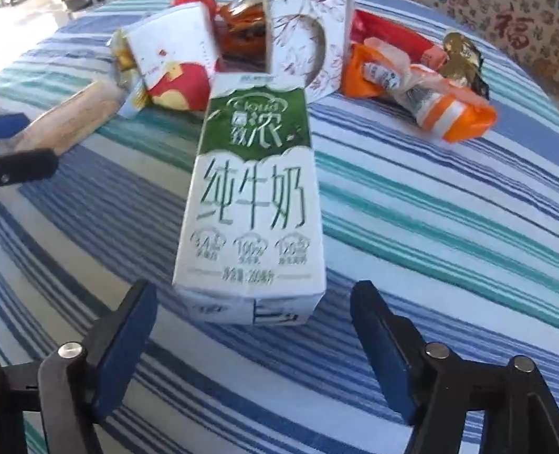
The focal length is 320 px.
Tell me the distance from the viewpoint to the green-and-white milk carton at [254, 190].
Roughly 4.7 inches from the viewpoint.

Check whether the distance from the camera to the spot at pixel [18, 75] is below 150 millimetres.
No

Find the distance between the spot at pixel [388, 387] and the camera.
Depth: 3.1 inches.

